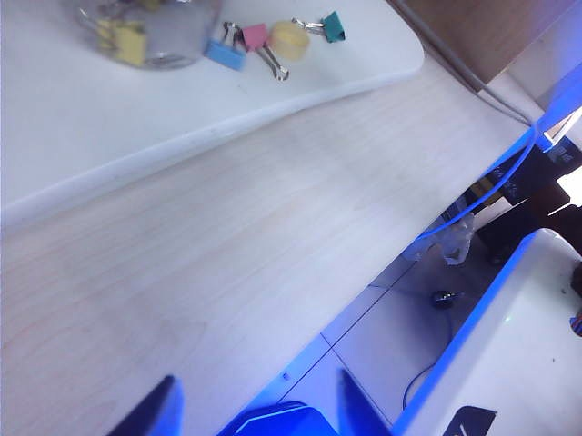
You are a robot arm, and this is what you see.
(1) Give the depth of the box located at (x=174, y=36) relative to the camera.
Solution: Roughly 299 mm.
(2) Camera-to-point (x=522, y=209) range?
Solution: Depth: 1439 mm.
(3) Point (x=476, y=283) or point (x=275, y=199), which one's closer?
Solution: Point (x=275, y=199), I think.
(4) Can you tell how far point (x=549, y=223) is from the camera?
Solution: Estimated at 1459 mm.
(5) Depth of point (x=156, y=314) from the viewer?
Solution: Roughly 261 mm from the viewpoint.
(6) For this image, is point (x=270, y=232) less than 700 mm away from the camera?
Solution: Yes
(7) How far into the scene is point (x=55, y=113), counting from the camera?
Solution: Its depth is about 232 mm.
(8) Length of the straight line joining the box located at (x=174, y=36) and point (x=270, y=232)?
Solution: About 160 mm, straight-line.
